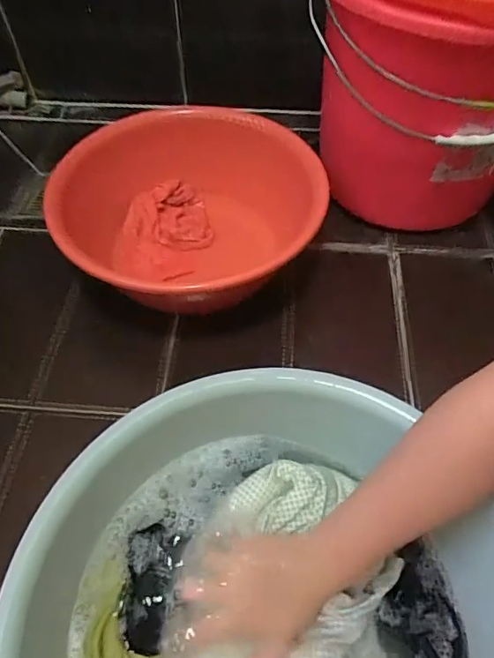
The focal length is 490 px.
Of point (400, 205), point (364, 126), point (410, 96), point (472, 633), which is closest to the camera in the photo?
point (472, 633)

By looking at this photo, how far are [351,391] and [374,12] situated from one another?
0.375 m

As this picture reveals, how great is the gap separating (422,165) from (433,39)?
7.24 inches

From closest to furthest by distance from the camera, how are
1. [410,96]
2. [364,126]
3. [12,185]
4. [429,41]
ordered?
[429,41] < [410,96] < [364,126] < [12,185]

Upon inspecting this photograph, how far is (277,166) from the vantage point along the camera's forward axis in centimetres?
74.0

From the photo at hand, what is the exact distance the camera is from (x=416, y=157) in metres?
0.634

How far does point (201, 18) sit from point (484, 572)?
818mm

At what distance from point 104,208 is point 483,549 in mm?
646

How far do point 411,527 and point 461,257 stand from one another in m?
0.490

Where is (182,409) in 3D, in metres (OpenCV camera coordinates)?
(-0.058, 0.072, 0.440)

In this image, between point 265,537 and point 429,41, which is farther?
point 429,41

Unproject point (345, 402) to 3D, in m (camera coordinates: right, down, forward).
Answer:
(0.090, 0.067, 0.449)

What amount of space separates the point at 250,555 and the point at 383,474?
14.7cm

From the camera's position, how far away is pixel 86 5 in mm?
782

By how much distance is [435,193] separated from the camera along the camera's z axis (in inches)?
27.08

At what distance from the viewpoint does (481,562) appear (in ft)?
1.394

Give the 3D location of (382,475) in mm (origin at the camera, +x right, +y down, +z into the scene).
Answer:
(102, 111, 372)

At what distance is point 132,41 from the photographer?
2.786 feet

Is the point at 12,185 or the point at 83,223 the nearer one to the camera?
the point at 83,223

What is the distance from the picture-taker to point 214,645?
1.329ft

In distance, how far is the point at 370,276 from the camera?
28.80 inches

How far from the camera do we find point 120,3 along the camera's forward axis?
0.762 metres
